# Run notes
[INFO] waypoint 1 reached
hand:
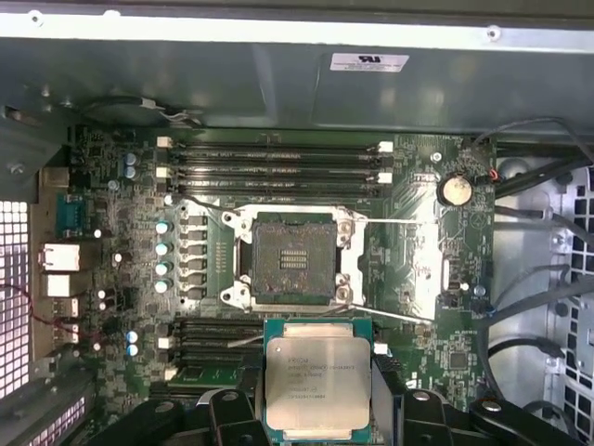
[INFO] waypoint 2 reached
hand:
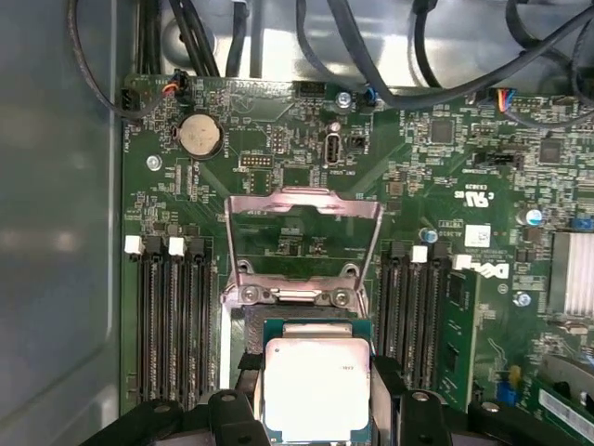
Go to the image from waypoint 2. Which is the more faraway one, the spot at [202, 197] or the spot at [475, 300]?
spot at [202, 197]
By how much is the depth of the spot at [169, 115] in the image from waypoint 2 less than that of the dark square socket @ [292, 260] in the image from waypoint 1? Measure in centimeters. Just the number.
7.5
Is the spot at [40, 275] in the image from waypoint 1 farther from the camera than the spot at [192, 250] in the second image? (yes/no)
Yes.
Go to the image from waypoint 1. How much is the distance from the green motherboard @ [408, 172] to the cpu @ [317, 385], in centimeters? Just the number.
17.2
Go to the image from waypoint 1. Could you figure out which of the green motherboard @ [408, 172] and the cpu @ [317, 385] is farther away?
green motherboard
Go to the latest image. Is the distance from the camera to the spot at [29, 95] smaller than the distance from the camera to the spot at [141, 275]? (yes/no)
Yes.
